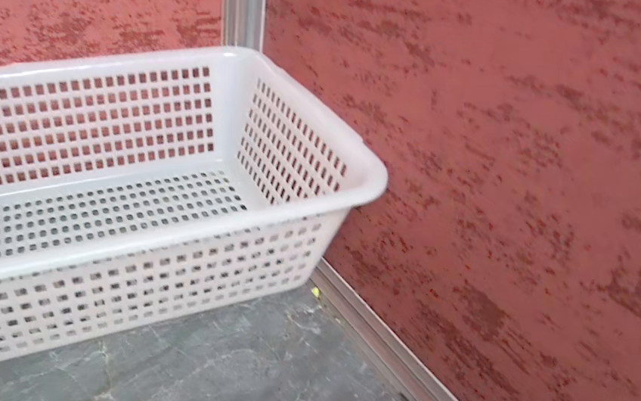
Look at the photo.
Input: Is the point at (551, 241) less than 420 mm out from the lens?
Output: Yes.
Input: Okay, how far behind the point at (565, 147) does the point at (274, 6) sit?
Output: The additional distance from the camera to the point at (274, 6), beyond the point at (565, 147), is 203 mm.
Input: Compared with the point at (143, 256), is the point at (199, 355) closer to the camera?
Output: No.
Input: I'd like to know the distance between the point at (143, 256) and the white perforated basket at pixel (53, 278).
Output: The 3D distance between the point at (143, 256) and the white perforated basket at pixel (53, 278) comes to 52 mm.
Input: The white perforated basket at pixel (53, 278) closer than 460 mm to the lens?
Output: Yes.
